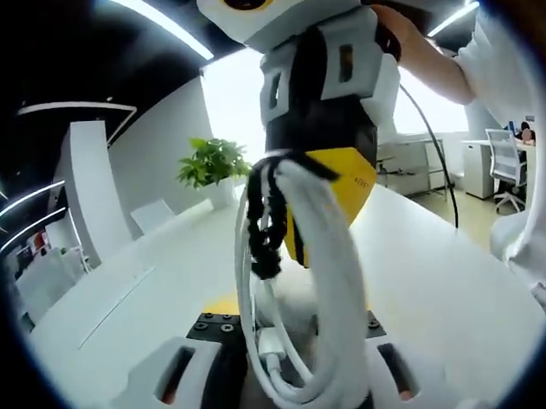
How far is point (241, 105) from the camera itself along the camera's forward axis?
215.2 cm

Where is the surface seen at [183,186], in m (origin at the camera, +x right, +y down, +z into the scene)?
(-1.329, -0.277, 2.464)

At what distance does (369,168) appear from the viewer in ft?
0.211

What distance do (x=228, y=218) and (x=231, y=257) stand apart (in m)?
0.309

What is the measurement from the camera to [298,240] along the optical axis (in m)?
0.075

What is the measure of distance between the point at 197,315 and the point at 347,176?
0.699 ft

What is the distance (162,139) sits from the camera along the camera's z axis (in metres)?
2.320

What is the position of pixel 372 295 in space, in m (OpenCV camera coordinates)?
(0.090, 0.082, 0.133)

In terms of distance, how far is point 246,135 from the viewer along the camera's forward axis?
7.402ft

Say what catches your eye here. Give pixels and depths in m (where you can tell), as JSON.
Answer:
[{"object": "green potted plant", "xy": [213, 161], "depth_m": 0.778}, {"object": "broad white bench", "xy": [152, 282], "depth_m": 0.281}, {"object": "white office chair", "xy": [504, 166]}, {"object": "black tie", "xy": [266, 230]}, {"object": "bundled white charger cable", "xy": [330, 282]}]

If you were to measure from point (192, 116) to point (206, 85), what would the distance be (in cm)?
51.7

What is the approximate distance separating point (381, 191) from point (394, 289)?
33.2 cm

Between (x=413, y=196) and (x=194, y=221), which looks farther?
(x=413, y=196)

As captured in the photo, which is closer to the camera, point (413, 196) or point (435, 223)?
point (435, 223)

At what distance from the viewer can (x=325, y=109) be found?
6.5cm

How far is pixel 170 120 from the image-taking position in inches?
88.14

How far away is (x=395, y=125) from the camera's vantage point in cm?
183.4

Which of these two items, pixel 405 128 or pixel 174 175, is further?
pixel 174 175
